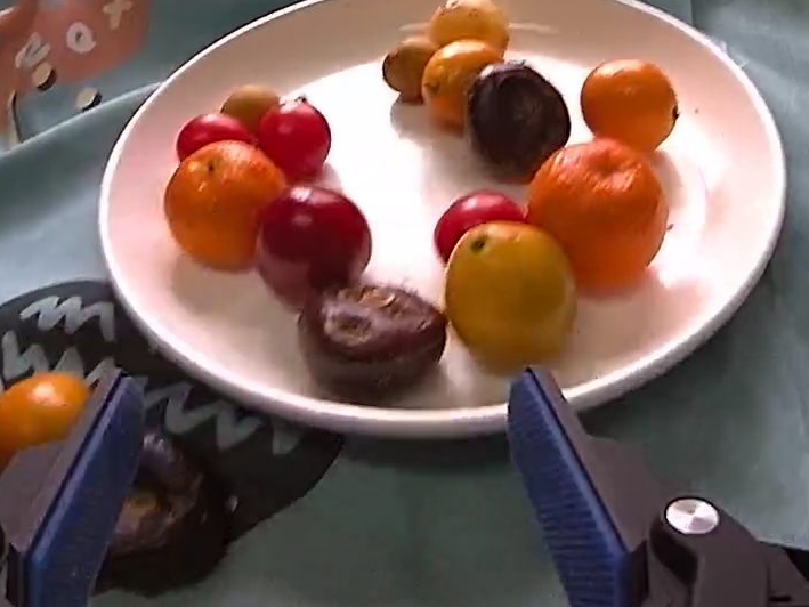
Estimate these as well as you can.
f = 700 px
- Two claims: the orange fruit at pixel <597, 195> is to the left of the dark passion fruit at pixel <369, 340>, or the orange fruit at pixel <597, 195> is to the right of the dark passion fruit at pixel <369, 340>, from the camera's view. Which direction appears in the false claim: left or right?
- left
- If the dark passion fruit at pixel <369, 340> slides left in the image, does the sideways gap between it and the orange fruit at pixel <597, 195> get smaller?
- no
